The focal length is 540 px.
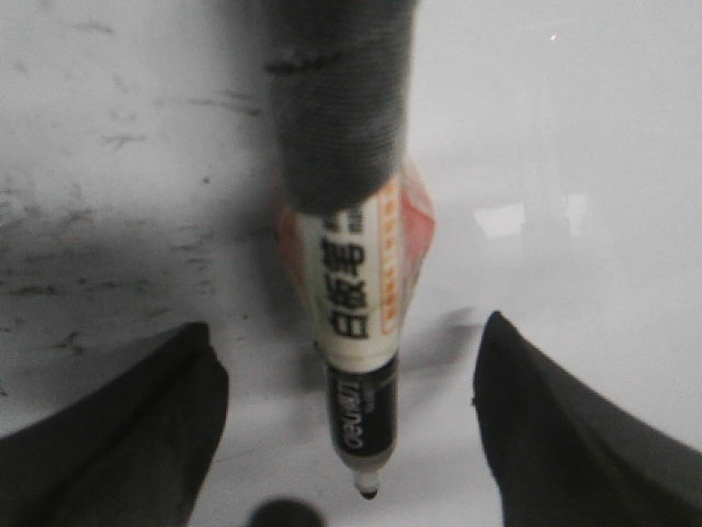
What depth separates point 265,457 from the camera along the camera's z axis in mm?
155

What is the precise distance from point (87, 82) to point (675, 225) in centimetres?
12.6

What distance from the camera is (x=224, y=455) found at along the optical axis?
15.1cm

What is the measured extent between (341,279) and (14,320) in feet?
0.245

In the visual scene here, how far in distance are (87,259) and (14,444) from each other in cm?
4.3

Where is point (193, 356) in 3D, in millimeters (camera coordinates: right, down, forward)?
(-30, 22, 103)

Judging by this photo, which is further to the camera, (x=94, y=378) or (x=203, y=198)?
(x=94, y=378)

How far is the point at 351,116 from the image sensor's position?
64 millimetres

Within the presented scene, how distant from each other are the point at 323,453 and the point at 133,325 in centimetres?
7.2

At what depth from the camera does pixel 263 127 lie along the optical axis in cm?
9.5

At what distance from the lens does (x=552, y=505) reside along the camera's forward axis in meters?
0.081

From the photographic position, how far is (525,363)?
92 mm

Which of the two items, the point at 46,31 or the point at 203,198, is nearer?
the point at 46,31

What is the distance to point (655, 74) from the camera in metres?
0.103

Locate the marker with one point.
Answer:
[353,275]

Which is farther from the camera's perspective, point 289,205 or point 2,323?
point 2,323

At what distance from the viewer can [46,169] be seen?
0.093 metres

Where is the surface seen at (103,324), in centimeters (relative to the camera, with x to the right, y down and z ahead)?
(-5.3, 1.8, 11.6)
